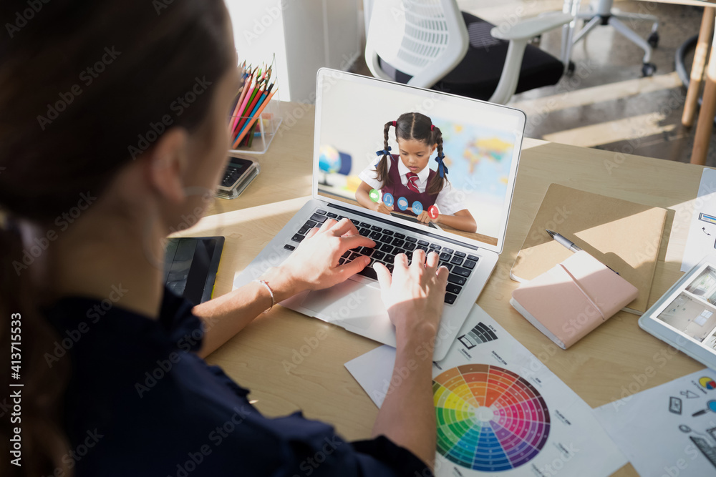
Query: Estimate the camera's range to the laptop keyboard @ (x=392, y=249).
Result: approximately 1192 mm
Query: Give me the direct distance from the spot at pixel (x=646, y=387) to the pink notebook @ (x=573, y=298).
Result: approximately 152 mm
Query: Which is closer: the open laptop @ (x=399, y=232), the spot at pixel (x=705, y=391)?
Result: the spot at pixel (x=705, y=391)
